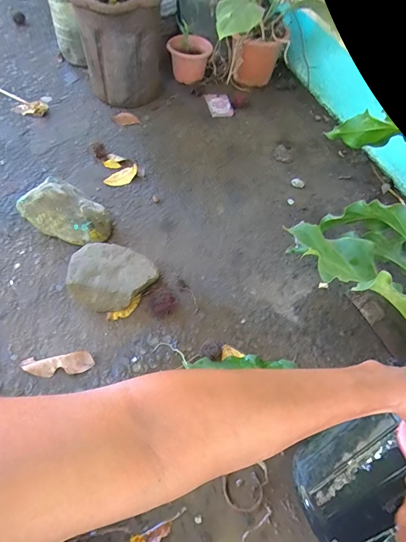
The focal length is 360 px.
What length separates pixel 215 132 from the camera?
1045 mm

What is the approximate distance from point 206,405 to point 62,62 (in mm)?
1309

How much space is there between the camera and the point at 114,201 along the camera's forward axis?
0.873m

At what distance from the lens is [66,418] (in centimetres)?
18.3

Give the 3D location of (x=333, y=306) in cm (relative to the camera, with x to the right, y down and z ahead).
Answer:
(27.9, 7.6, 76.3)

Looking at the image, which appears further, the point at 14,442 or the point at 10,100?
the point at 10,100

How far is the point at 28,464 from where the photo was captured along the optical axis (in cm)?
16.0

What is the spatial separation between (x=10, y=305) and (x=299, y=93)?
105.0 cm

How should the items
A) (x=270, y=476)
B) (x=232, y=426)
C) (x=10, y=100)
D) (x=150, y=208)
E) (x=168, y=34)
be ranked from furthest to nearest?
(x=168, y=34)
(x=10, y=100)
(x=150, y=208)
(x=270, y=476)
(x=232, y=426)

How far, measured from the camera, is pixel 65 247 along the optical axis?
787mm

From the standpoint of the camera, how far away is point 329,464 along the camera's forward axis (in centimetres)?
46.4

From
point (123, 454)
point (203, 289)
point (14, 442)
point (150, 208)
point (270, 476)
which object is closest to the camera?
point (14, 442)

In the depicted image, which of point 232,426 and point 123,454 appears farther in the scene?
point 232,426

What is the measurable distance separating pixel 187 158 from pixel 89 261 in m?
0.441

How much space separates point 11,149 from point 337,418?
3.301 feet

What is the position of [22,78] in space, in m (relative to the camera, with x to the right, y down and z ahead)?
(-0.573, -0.612, 1.134)

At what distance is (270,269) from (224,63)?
29.78 inches

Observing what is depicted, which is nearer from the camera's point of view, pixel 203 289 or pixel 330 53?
pixel 203 289

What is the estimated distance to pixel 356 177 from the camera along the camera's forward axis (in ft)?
3.223

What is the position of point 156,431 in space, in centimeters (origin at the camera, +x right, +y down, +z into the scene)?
(-2.6, 9.0, 20.1)

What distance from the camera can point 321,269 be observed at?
38.0 centimetres

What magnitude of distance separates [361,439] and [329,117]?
39.10 inches

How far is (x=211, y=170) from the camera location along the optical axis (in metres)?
0.957
